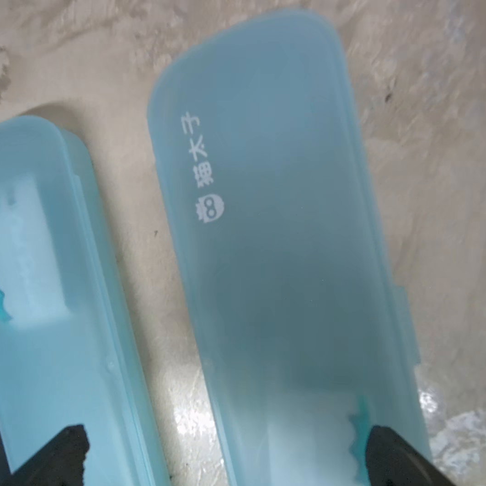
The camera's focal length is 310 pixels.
> Robot self-check: advance 6cm in gripper direction; still short of the translucent light blue pencil case at pixel (62, 372)?
[1] Yes
[2] No
2
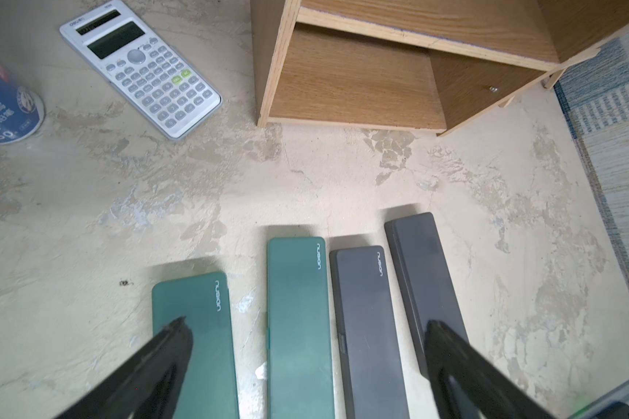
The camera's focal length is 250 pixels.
> Robot self-check: advance 50cm in gripper direction; still short of the white calculator?
[1] Yes
[2] No
2
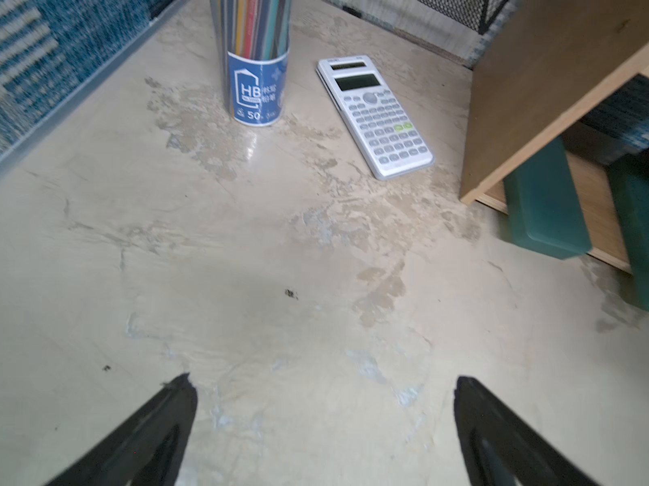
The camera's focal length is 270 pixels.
> Robot self-check: advance 60cm in gripper direction; still short of the white calculator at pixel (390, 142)?
[1] Yes
[2] No
2
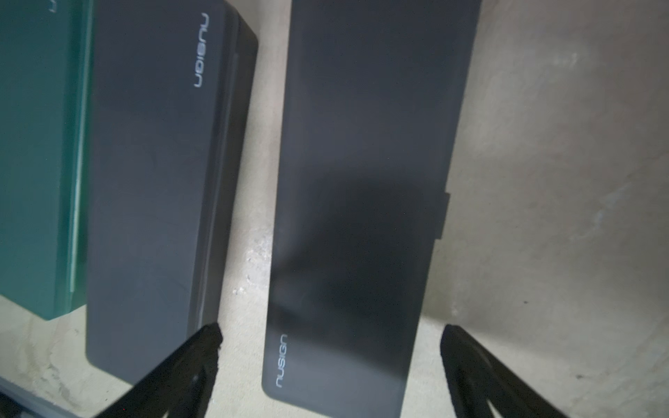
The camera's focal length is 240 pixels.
> Robot self-check: advance 10cm in gripper direction; still short of the outer black case at pixel (168, 126)?
[1] Yes
[2] No
2
